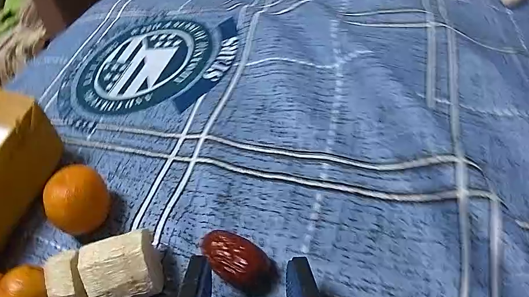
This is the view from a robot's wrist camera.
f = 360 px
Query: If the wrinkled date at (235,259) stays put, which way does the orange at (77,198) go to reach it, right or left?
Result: right
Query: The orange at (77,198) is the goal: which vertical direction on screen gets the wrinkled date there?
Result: up
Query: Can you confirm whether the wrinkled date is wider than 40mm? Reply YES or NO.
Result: NO
